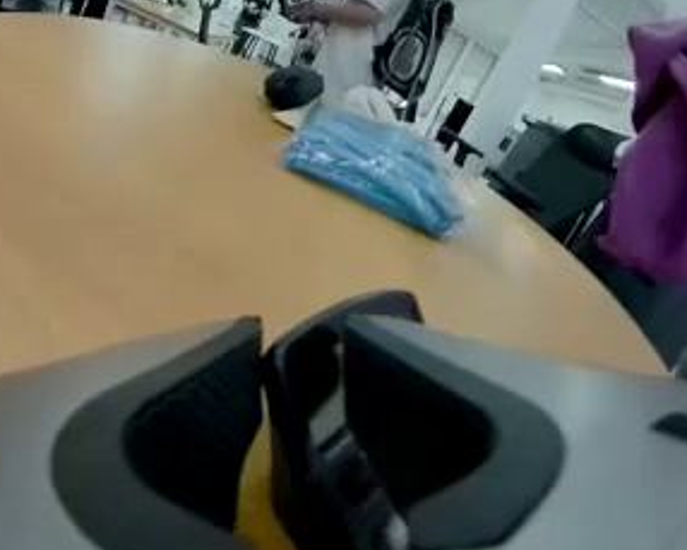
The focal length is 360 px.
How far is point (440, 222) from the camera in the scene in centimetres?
40.7

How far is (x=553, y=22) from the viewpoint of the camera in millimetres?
1954

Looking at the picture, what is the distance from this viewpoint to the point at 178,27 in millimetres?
2403

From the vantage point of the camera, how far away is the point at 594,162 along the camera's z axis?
4.539 feet

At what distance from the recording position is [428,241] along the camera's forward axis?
1.365 ft

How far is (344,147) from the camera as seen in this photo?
0.392 metres

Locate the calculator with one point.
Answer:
(335, 455)

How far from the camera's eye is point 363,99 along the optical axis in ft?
1.986

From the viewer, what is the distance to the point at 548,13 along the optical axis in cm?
191.9
